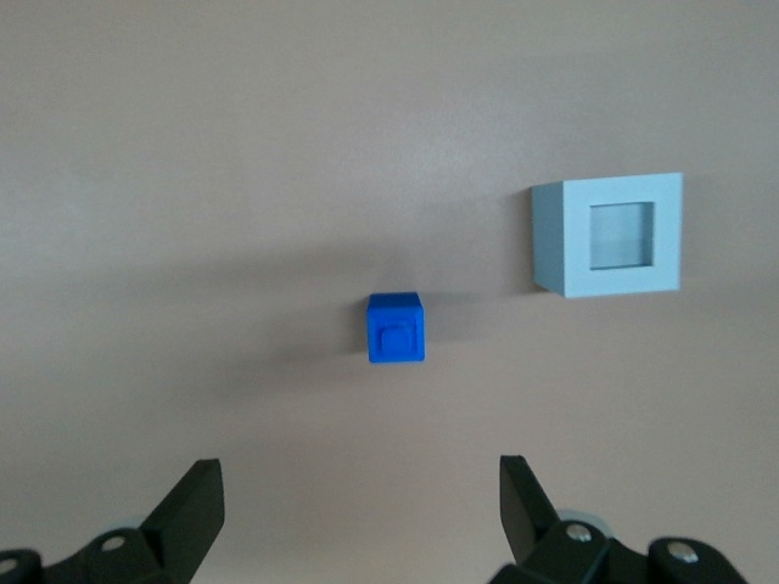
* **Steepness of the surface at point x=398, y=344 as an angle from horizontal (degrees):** 6
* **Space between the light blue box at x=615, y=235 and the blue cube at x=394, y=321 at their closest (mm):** 105
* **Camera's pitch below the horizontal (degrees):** 81
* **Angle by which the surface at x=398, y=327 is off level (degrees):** 14
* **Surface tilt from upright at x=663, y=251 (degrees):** 88
